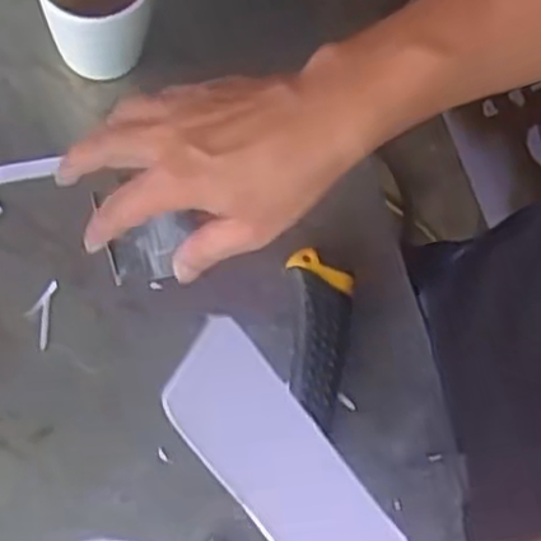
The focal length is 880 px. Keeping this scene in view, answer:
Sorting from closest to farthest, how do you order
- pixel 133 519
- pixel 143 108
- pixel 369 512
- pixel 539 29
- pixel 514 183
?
pixel 369 512 → pixel 539 29 → pixel 143 108 → pixel 133 519 → pixel 514 183

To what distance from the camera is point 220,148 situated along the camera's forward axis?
1.410ft

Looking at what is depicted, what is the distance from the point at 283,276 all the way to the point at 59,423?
0.17 meters

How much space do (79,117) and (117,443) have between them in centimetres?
22.4

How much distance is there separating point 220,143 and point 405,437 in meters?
0.24

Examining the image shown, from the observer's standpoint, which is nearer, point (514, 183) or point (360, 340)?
point (360, 340)

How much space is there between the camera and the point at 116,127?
18.49 inches

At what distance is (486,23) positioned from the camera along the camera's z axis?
1.341 ft

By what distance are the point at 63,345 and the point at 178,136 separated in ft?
0.60

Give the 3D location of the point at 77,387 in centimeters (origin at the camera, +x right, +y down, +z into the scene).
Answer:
(-12.2, 7.4, 54.7)

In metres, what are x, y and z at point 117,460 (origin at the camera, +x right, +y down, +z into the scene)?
(-0.094, 0.117, 0.538)

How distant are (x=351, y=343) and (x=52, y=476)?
0.20 metres

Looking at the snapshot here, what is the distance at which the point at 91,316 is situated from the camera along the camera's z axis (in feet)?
1.84

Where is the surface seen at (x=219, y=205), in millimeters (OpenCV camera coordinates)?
(-25, -32, 438)

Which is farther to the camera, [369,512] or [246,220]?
[246,220]

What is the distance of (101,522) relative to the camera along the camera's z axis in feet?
1.73

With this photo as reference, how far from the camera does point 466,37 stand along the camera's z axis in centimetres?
41.0

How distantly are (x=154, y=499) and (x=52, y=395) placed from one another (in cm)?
9.0

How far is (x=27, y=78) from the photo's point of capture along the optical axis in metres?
0.60

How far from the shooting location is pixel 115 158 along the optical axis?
0.46 metres

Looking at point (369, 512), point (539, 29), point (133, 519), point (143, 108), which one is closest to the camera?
point (369, 512)

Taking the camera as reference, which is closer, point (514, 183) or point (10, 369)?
point (10, 369)

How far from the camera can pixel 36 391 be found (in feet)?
1.78
